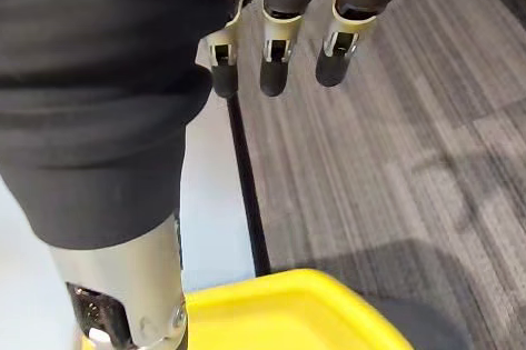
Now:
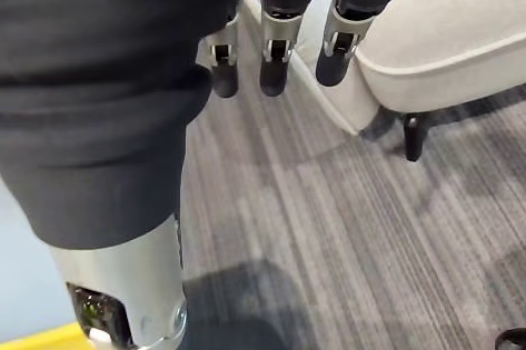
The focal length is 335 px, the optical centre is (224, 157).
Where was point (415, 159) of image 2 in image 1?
out of view
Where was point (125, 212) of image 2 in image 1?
on the gripper
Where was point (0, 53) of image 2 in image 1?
on the gripper
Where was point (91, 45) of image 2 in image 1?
on the gripper
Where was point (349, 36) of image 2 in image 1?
on the gripper
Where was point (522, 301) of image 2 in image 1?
out of view
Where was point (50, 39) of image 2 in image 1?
on the gripper
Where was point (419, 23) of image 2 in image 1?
out of view
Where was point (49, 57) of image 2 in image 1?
on the gripper
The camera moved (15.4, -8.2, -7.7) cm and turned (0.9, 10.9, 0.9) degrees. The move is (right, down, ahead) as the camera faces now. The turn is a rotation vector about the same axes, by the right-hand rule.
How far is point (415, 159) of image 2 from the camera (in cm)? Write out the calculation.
Same point in image 1: out of view, so can't triangulate
Depth by eye ≈ 61.5 cm
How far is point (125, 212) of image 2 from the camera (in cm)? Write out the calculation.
Same point in image 1: it moves with the camera, so can't triangulate
Depth by eye ≈ 6.0 cm
